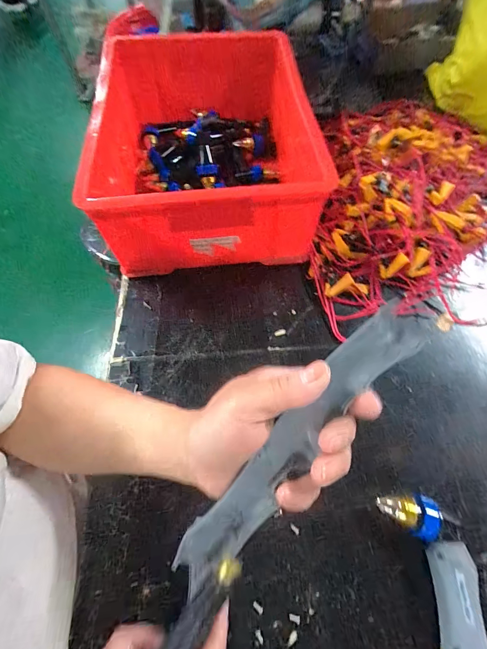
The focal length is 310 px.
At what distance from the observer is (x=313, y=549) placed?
1.035ft

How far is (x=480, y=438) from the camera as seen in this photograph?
366 millimetres

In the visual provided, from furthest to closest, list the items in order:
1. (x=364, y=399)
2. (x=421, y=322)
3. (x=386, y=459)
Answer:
(x=421, y=322), (x=386, y=459), (x=364, y=399)

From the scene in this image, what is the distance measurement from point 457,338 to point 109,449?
1.464 ft

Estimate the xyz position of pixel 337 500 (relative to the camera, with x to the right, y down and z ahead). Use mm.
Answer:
(102, 189, 335)

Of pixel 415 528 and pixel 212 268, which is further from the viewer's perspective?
pixel 212 268

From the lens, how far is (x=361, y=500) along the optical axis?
0.334 m

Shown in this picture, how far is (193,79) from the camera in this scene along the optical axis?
22.83 inches

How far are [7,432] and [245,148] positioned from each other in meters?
0.559

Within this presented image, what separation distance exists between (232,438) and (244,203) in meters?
0.273

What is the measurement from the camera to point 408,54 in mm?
733

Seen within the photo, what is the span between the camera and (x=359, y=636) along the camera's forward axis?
0.945 feet

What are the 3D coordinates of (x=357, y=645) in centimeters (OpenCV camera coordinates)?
(10.5, 29.5, 28.5)

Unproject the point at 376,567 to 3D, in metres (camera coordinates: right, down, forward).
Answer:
(0.132, 0.241, 0.308)

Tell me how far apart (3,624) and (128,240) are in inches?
14.62

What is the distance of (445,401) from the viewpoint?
0.386 m

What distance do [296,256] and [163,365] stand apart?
257 mm

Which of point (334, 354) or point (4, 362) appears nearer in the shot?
point (334, 354)

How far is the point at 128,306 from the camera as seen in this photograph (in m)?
0.449

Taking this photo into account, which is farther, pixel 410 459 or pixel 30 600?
pixel 410 459

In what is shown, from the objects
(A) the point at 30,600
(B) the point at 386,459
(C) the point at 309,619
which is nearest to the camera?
(A) the point at 30,600

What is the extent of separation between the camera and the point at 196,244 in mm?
421

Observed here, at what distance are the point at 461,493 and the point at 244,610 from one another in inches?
10.07
